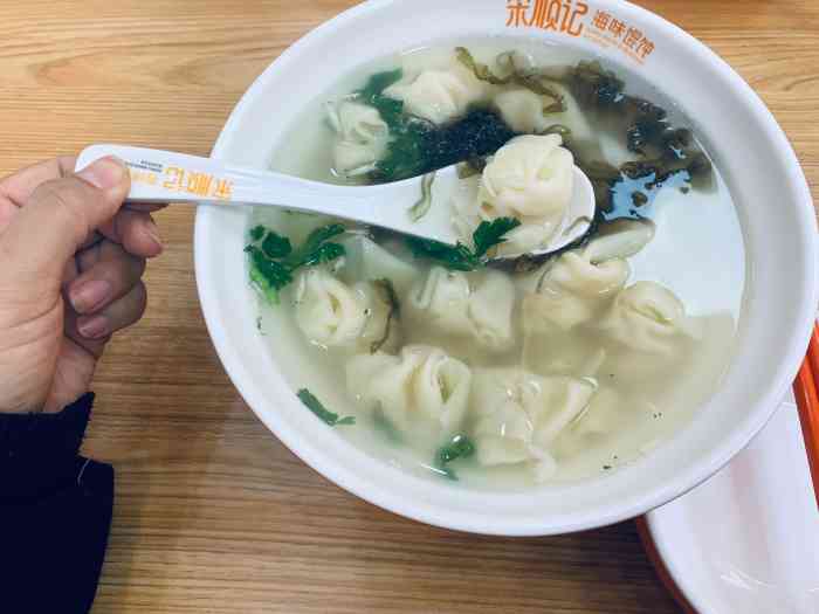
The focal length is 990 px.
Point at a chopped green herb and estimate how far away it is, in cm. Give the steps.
Location: (461, 250)
Edges: (415, 256), (520, 225)
Size in the image = sqrt((520 - 415)^2 + (256 - 225)^2) = 109 px
Real size ≈ 3.7 cm
Depth = focal length * real size / size in the image = 990 * 3.7 / 109 = 33.6 cm
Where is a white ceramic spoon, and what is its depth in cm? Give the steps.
Location: (312, 194)
Edges: (77, 166), (590, 222)
Size in the image = sqrt((590 - 77)^2 + (222 - 166)^2) = 516 px
Real size ≈ 16.9 cm
Depth = focal length * real size / size in the image = 990 * 16.9 / 516 = 32.4 cm
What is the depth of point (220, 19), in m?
0.441
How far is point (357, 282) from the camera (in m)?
0.347
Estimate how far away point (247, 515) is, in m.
0.345
